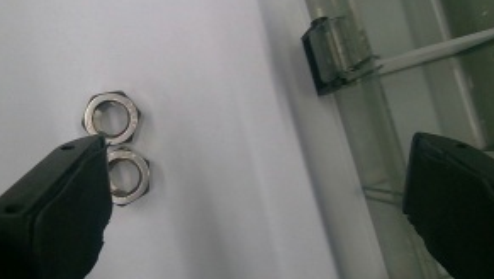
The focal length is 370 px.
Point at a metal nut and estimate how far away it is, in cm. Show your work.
Location: (114, 97)
Opposite edges: (89, 103), (136, 128)
Size in the image = √((136 − 89)² + (128 − 103)²) = 53 px
Real size ≈ 2.1 cm
Depth = focal length × real size / size in the image = 370 × 2.1 / 53 = 14.7 cm
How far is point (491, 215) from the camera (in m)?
0.068
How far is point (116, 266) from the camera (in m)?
0.152
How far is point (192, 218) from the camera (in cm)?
15.6
